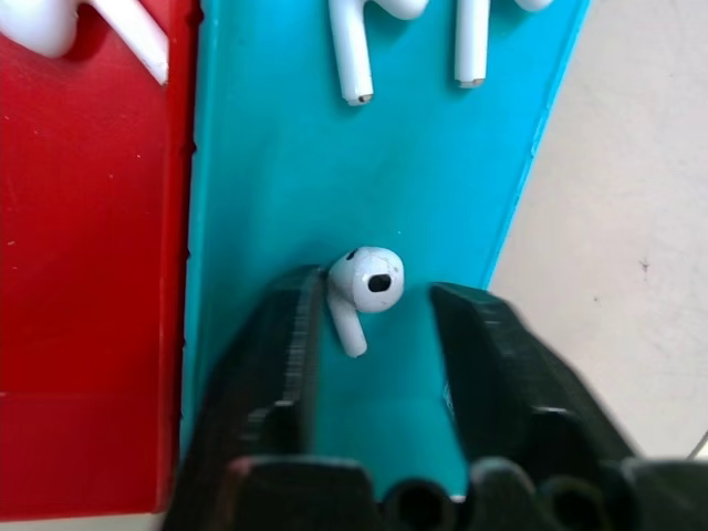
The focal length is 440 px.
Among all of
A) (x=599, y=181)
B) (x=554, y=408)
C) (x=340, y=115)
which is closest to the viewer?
(x=554, y=408)

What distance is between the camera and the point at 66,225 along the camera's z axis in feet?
0.290

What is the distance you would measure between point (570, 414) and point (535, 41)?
0.076 metres

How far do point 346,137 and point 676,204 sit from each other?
101 millimetres

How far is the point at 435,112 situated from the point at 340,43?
2.5cm

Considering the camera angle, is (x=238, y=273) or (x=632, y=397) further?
(x=632, y=397)

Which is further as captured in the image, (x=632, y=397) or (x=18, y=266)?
(x=632, y=397)

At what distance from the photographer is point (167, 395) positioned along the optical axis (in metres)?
0.083

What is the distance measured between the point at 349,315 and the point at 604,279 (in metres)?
0.084

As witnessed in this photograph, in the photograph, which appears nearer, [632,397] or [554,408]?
[554,408]

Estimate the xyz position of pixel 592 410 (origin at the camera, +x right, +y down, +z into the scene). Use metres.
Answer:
(0.035, 0.021, 0.063)

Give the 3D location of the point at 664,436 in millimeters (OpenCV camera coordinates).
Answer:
(120, 65, 166)

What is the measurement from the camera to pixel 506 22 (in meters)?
0.090

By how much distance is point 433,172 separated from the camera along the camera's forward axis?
0.329 ft

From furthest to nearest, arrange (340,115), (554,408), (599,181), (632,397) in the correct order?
(632,397), (599,181), (340,115), (554,408)

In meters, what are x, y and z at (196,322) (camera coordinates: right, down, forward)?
(-0.028, 0.010, 0.080)

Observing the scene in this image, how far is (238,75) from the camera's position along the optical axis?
7.8 centimetres

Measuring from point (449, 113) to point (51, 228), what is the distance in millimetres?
87

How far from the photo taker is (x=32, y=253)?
8.9 centimetres

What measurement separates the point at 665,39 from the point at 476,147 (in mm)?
53

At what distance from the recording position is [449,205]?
0.342ft

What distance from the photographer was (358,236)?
99 millimetres

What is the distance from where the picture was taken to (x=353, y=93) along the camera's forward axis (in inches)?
3.35
